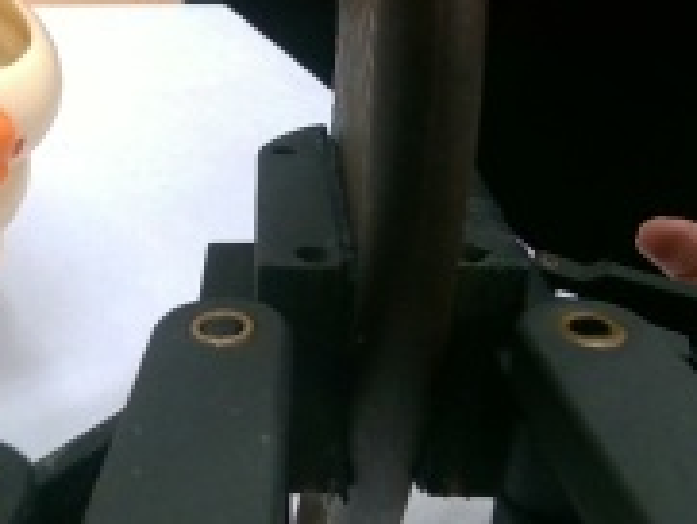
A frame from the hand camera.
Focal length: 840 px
how far between the spot at pixel (444,418) and the spot at pixel (325,271)
Give it in cm.
2.0
What distance is the spot at pixel (498,383) from the camera at, in cm?
8.7
How far off is the spot at pixel (40,78) from whoever took this picture, in cm?
22.1
Compare the depth of the spot at pixel (444,418) and the spot at pixel (117,13). Which is farther?
spot at pixel (117,13)
How much distance separates the camera from the spot at pixel (309,421), in cm?
8.9
Where along the depth axis is the spot at pixel (325,271), counting from the camera, in cm?
8.5
In this picture, how far from the camera is the spot at pixel (421,140), in cm?
7.2
how far is the spot at pixel (421,140) from the spot at pixel (498,383) in real life
Give it in cm.
2.8
